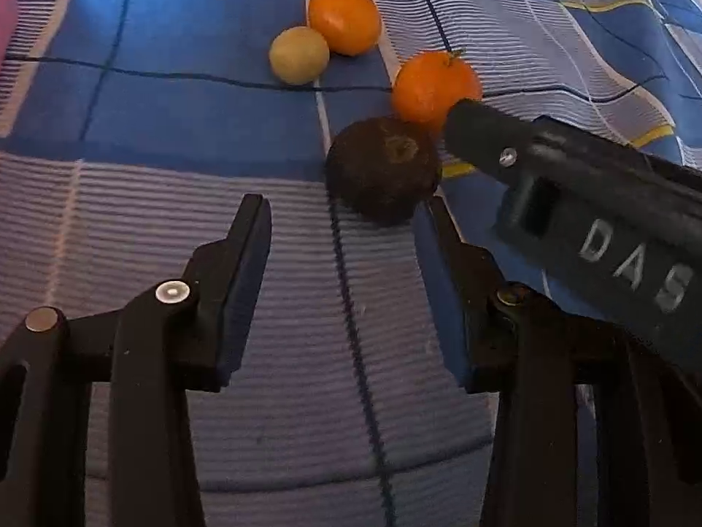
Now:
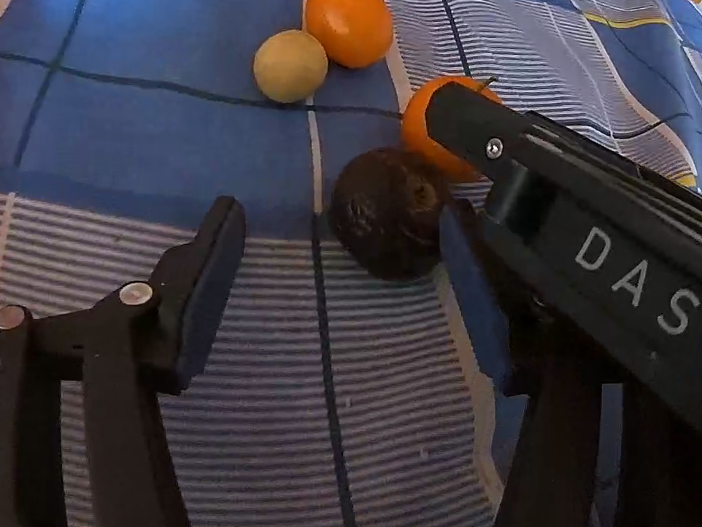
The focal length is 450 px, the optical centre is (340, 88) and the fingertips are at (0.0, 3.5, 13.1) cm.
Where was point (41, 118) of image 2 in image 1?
[99, 106]
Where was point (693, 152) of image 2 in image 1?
[671, 108]
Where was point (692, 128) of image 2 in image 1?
[670, 90]
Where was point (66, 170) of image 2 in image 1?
[123, 142]
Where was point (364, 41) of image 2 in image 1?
[358, 33]
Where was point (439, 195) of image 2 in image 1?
[420, 146]
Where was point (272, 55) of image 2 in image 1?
[283, 48]
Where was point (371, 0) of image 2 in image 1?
[362, 0]
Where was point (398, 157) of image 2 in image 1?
[388, 122]
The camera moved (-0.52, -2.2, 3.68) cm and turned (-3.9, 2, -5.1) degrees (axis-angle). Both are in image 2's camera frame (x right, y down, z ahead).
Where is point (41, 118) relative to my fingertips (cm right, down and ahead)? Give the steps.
Same point in image 1: (99, 106)
Lens distortion: too large to triangulate
Estimated depth ≈ 12.1 cm
Right of the camera ≈ -9.6 cm
Down from the camera ≈ 1.0 cm
From the fingertips = (right, down, depth) - fingertips = (-9.6, 1.0, 12.1) - (0.0, 3.5, 13.1) = (-9.6, -2.5, -1.0) cm
Between the fingers? no
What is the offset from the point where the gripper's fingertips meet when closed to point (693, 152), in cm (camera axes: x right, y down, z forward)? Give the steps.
Same point in image 1: (671, 108)
Lens distortion: too large to triangulate
Estimated depth ≈ 19.7 cm
Right of the camera ≈ 20.3 cm
Down from the camera ≈ 3.6 cm
From the fingertips = (right, down, depth) - fingertips = (20.3, 3.6, 19.7) - (0.0, 3.5, 13.1) = (20.3, 0.1, 6.6) cm
Between the fingers? no
